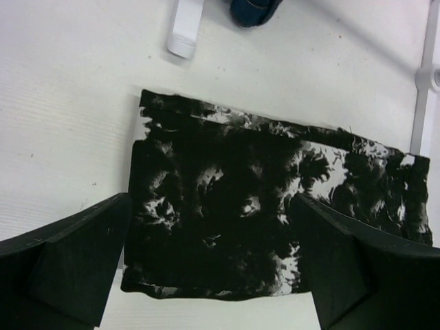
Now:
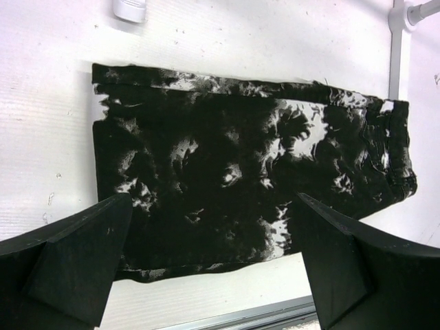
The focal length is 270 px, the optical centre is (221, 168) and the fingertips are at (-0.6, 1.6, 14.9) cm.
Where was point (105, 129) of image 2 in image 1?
[144, 148]
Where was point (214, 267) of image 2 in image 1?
[223, 294]
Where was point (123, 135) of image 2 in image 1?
[158, 155]
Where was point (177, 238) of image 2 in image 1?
[192, 260]
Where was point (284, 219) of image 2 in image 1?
[296, 257]
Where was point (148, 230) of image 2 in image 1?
[167, 248]
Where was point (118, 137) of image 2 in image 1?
[154, 157]
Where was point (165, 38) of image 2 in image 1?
[208, 73]
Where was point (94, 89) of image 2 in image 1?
[140, 112]
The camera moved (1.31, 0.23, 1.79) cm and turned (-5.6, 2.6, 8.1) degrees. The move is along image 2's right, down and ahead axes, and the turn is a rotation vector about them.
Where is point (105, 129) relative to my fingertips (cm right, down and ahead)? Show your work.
Match in image 1: (144, 148)
Lens distortion: small
Corrected for the turn = (144, 148) rotated by (5.6, -2.6, -8.1) degrees = (126, 133)
Disparity in x = 126 - 105 = 21 px
Pixels from centre = 126 - 221 = -95 px
Depth = (focal length * move right - pixels from centre * move ahead) / disparity = (270 * 1.31 - (-95) * 1.79) / 21 = (353.7 - (-170.05)) / 21 = 523.75 / 21 = 24.9 cm
Right of the camera: about -10.9 cm
Down from the camera: about -3.7 cm
From the fingertips = (right, down, depth) - fingertips = (-10.9, -3.7, 24.9) - (-0.6, 1.6, 14.9) = (-10.3, -5.3, 10.0) cm
Is that point where the fingertips would close? no
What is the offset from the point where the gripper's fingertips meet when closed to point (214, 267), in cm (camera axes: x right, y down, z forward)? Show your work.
Match in image 1: (223, 294)
Lens distortion: small
Corrected for the turn = (223, 294) rotated by (5.6, -2.6, -8.1) degrees = (226, 263)
Disparity in x = 226 - 214 = 12 px
Pixels from centre = 226 - 221 = 5 px
Depth = (focal length * move right - pixels from centre * move ahead) / disparity = (270 * 1.31 - 5 * 1.79) / 12 = (353.7 - 8.95) / 12 = 344.75 / 12 = 28.7 cm
Right of the camera = (x - centre x) * depth / focal length = (214 - 221) * 28.7 / 270 = -0.7 cm
Down from the camera = (y - centre y) * depth / focal length = (267 - 168) * 28.7 / 270 = 10.5 cm
From the fingertips = (right, down, depth) - fingertips = (-0.7, 10.5, 28.7) - (-0.6, 1.6, 14.9) = (-0.1, 8.9, 13.8) cm
Is that point where the fingertips would close? no
